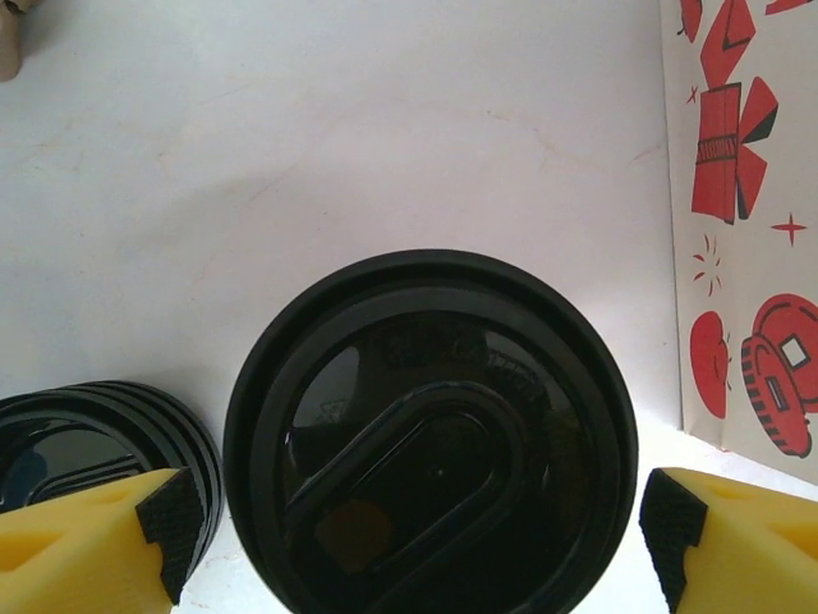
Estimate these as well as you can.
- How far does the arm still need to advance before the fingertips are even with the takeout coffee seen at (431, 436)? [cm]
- Approximately 0.8 centimetres.
